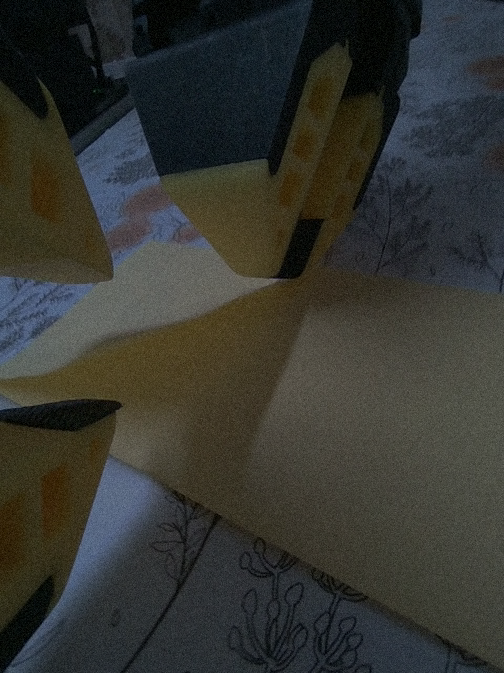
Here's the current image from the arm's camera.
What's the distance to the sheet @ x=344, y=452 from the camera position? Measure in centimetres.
Approx. 10 cm
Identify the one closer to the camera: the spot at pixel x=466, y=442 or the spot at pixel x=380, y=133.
The spot at pixel x=466, y=442
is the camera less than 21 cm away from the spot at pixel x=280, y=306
Yep
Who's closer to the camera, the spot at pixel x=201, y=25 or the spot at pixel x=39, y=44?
The spot at pixel x=201, y=25
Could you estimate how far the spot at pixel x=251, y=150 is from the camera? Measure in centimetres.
Approx. 10 cm
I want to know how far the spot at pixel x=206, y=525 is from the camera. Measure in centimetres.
Approx. 10 cm
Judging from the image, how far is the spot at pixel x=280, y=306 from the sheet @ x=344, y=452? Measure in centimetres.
Approx. 6 cm
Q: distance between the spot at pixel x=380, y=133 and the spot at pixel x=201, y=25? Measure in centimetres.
Approx. 7 cm
